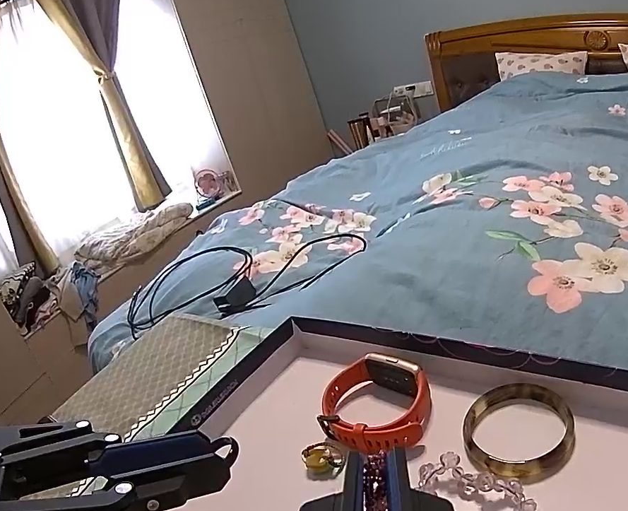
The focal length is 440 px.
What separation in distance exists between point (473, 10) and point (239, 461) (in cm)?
237.5

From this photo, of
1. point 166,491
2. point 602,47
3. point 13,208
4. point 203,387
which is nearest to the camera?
point 166,491

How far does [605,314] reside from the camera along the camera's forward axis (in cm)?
35.0

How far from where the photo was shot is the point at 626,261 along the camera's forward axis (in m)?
0.41

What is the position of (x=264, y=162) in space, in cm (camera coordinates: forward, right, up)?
(265.5, -31.1, 58.1)

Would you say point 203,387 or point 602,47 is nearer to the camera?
point 203,387

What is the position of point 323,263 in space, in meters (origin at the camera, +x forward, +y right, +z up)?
(0.789, 0.017, -0.014)

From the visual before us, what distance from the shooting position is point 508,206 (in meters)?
0.57

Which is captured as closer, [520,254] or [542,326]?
[542,326]

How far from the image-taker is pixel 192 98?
2407mm

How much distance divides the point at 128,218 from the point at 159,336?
2166 mm

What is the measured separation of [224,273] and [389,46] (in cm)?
208.7

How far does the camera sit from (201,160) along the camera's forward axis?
2634mm

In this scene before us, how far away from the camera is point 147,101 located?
240.5 cm

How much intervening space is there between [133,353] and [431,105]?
7.543ft

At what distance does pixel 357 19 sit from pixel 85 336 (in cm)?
231.4

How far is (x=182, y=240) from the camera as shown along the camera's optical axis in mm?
2299

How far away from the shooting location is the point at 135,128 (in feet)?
7.75

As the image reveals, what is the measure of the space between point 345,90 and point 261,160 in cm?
72.9

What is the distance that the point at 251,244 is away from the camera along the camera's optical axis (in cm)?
96.7

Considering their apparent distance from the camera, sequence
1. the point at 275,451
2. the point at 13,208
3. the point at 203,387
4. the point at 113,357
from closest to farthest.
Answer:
the point at 275,451 → the point at 203,387 → the point at 113,357 → the point at 13,208

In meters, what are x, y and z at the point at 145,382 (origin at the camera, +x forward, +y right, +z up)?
(0.398, -0.171, -0.117)

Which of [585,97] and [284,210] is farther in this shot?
[585,97]
